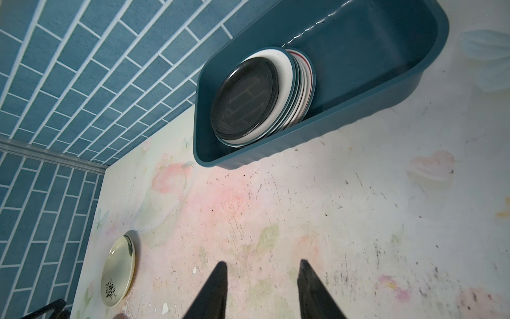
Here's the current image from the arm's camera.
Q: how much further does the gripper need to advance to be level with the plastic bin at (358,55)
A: 26.2 centimeters.
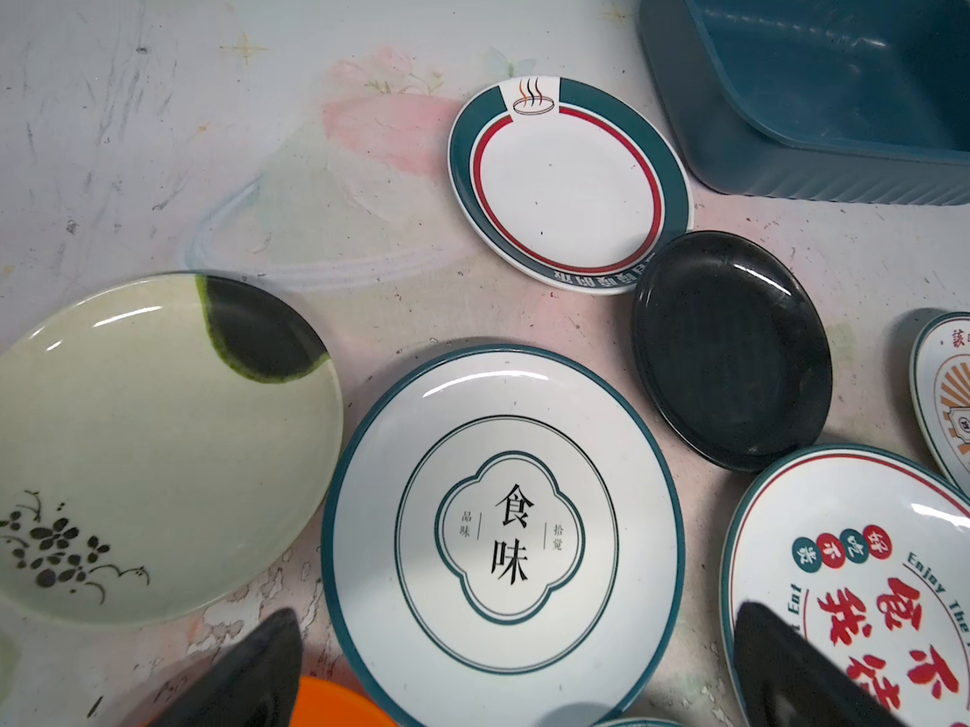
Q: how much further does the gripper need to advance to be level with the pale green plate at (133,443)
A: 11.6 centimeters.
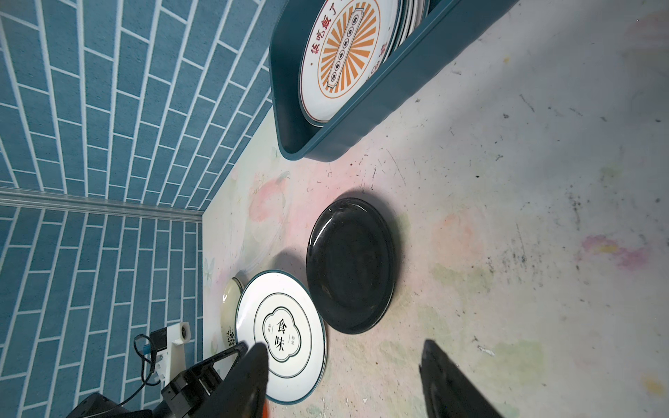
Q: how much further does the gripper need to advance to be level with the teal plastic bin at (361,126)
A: 23.0 centimeters.
